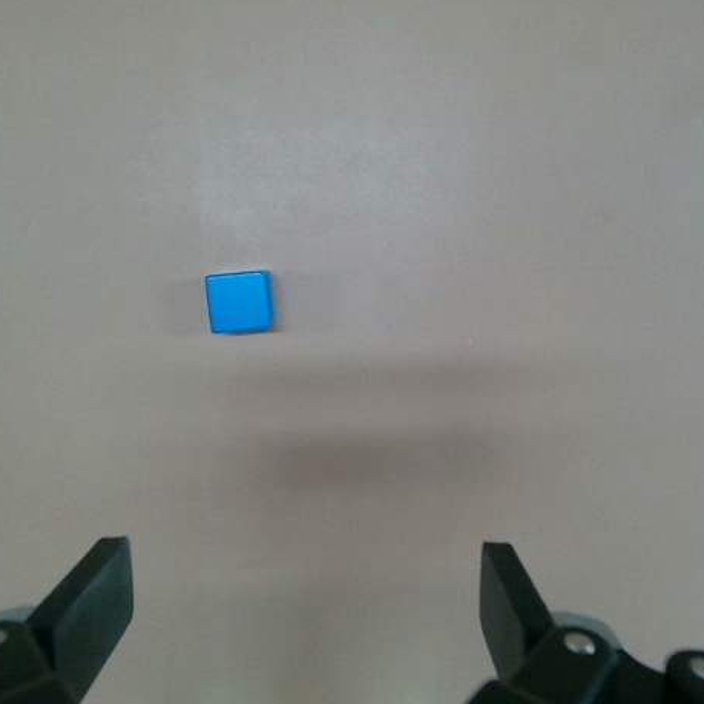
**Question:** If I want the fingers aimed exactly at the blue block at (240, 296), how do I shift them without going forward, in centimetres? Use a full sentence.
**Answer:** To center the blue block at (240, 296) on the tool axis, the gripper moves 8cm to the left and 5cm up.

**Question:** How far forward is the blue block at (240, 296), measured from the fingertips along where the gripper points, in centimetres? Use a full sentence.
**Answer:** The fingertips would draw even with the blue block at (240, 296) after a forward move of 35cm.

